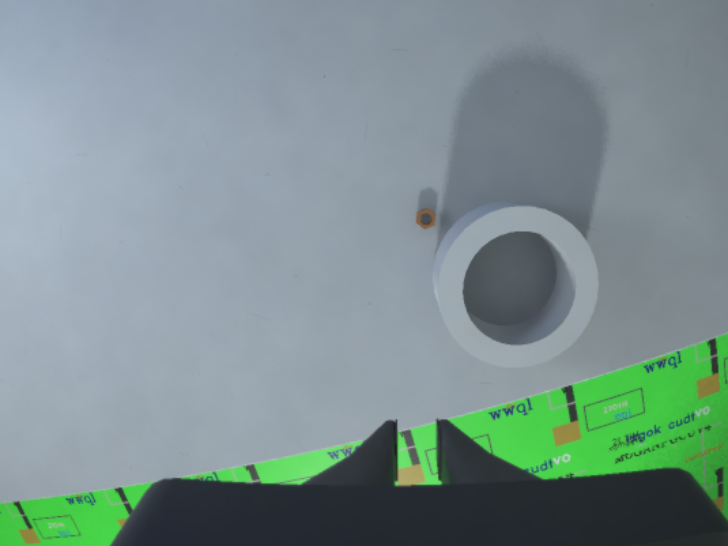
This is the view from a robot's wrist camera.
Let me check the distance from the nut @ (426, 225) to point (388, 371). I need it in cm.
Roughly 11.3 centimeters.
Tell me the distance between the camera and the nut @ (426, 225). I need it in cm.
Roughly 40.6 centimeters.
What's the depth of point (606, 176) in this frame? I need it in cm.
Roughly 39.9 centimeters.
what is distance between point (419, 482) and point (374, 323)
I need it in cm.
Roughly 104.2 centimeters.
